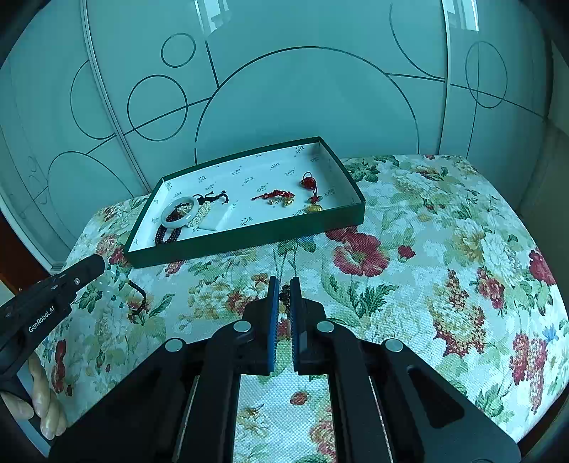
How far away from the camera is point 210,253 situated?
0.264m

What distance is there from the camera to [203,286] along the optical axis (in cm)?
23.5

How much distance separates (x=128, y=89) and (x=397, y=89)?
0.540 metres

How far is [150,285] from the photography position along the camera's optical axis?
246 millimetres

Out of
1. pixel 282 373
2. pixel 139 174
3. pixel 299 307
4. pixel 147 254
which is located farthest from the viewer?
pixel 139 174

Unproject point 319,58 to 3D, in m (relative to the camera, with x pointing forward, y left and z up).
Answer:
(0.292, -0.059, 0.295)

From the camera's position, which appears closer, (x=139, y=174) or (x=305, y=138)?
(x=305, y=138)

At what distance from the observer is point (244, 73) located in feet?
1.020

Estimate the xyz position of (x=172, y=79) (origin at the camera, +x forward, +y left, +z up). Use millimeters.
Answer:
(301, 211, 283)

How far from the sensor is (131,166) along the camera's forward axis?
42.3cm

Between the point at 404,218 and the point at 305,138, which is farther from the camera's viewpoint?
the point at 305,138

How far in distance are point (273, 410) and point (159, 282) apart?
20.7cm

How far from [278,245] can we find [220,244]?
0.070 m

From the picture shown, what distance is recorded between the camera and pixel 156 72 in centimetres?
28.3

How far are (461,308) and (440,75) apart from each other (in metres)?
0.436

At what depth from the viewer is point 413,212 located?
26.1 cm

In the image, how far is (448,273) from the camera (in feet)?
0.620
